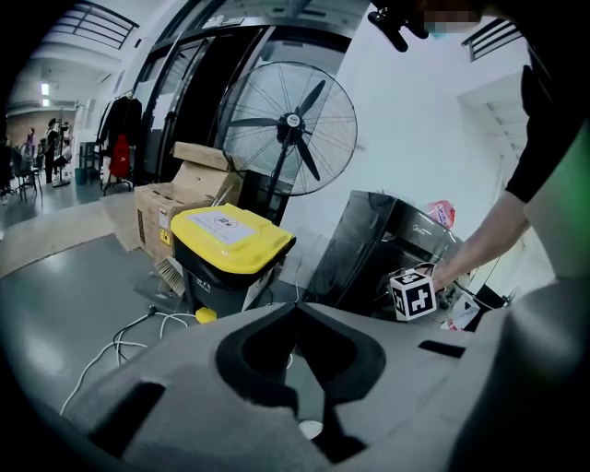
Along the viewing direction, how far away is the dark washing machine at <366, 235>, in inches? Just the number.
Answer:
17.1
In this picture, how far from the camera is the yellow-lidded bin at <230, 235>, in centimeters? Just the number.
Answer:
40.8
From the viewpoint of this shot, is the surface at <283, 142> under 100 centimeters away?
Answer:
yep
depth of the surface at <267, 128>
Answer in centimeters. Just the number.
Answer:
68.1
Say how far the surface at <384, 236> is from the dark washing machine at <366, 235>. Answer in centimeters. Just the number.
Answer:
8.3
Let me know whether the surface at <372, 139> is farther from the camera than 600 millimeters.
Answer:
yep
